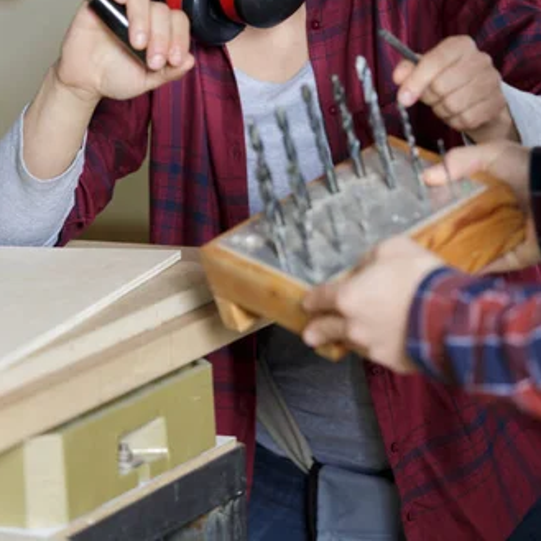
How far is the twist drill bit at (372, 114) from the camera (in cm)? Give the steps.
Endpoints: (360, 56), (392, 188)
Real span: about 9.4 cm
Span in the image = sqrt((392 - 360)^2 + (188 - 56)^2) = 136 px
Focal length: about 2670 px
Depth = focal length * real span / span in the image = 2670 * 9.4 / 136 = 184.5 cm
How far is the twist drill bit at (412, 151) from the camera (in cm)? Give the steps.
Endpoints: (402, 105), (425, 199)
Real span: about 6.7 cm
Span in the image = sqrt((425 - 402)^2 + (199 - 105)^2) = 97 px
Depth = focal length * real span / span in the image = 2670 * 6.7 / 97 = 184.4 cm
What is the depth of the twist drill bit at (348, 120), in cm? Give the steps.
Endpoints: (334, 75), (362, 177)
Real span: about 7.3 cm
Span in the image = sqrt((362 - 334)^2 + (177 - 75)^2) = 106 px
Depth = focal length * real span / span in the image = 2670 * 7.3 / 106 = 183.9 cm
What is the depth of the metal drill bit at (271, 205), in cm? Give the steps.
Endpoints: (255, 125), (283, 268)
Real span: about 9.8 cm
Span in the image = sqrt((283 - 255)^2 + (268 - 125)^2) = 146 px
Depth = focal length * real span / span in the image = 2670 * 9.8 / 146 = 179.2 cm
